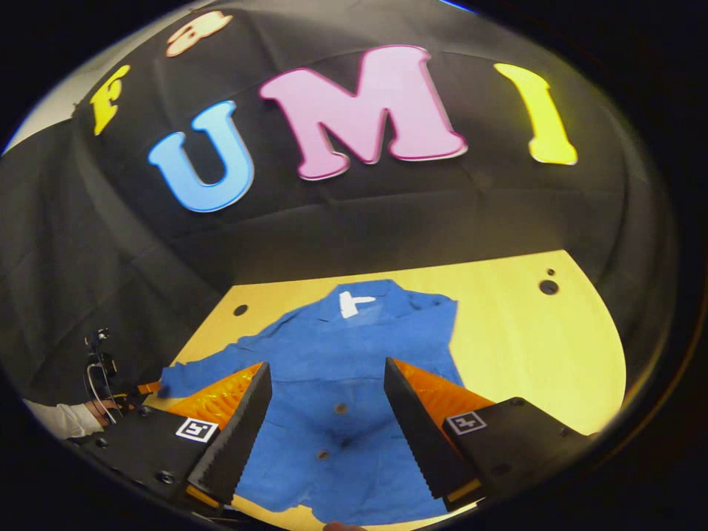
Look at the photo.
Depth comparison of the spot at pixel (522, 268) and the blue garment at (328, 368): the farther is the spot at pixel (522, 268).
